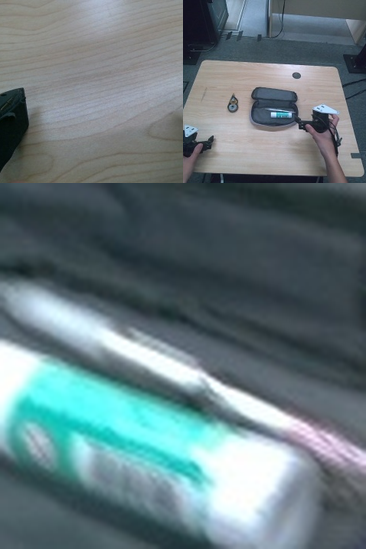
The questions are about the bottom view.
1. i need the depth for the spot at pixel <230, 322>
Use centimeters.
22.8 cm, roughly.
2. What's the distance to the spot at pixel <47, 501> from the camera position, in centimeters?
I'd estimate 20.3 cm.
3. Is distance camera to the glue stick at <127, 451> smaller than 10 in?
yes
